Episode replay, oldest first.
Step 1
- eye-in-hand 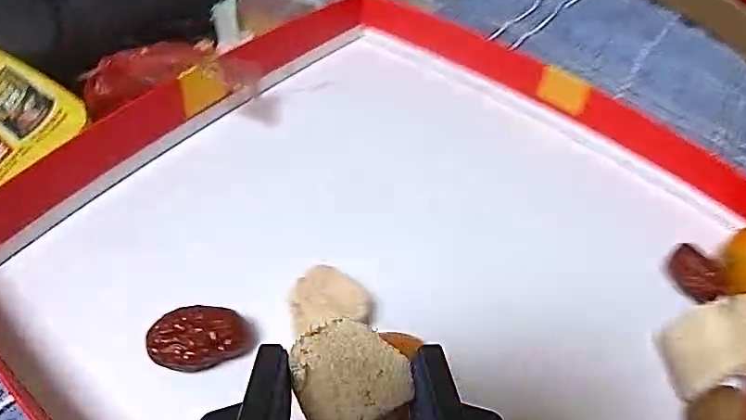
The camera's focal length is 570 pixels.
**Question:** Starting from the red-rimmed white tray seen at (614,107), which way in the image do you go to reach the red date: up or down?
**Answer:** Down.

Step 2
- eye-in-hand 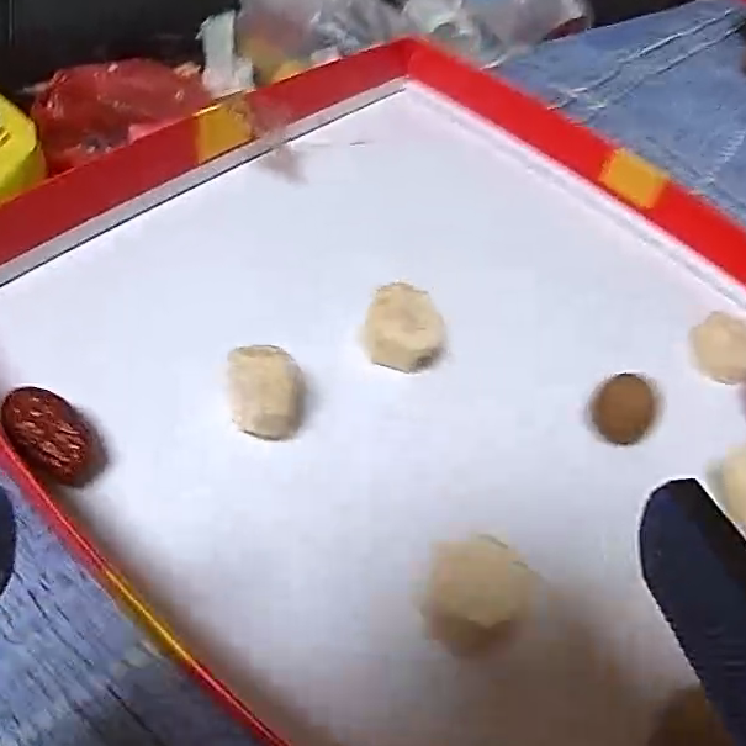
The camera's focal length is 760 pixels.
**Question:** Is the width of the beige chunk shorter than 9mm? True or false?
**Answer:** False.

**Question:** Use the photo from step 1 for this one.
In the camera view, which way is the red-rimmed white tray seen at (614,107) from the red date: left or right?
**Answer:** Right.

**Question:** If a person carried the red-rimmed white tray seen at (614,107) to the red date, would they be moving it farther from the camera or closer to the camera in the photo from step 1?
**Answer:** Closer.

